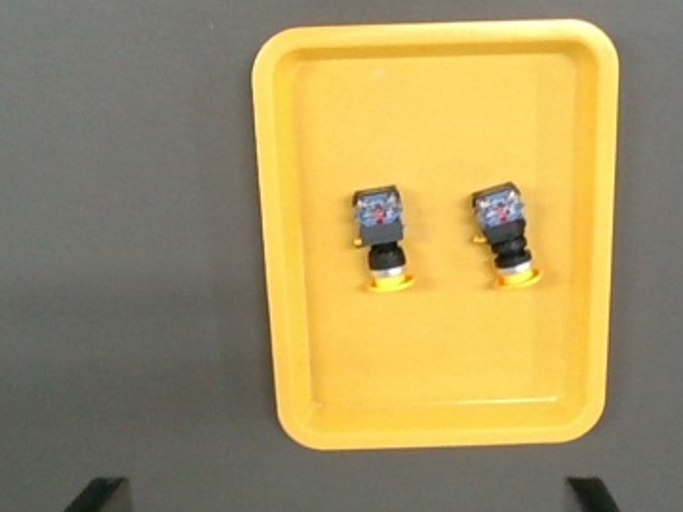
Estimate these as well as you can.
The yellow tray at pixel (x=292, y=356) width? 266 millimetres
What's the distance from my viewpoint to the yellow tray at pixel (x=292, y=356)? 594 millimetres
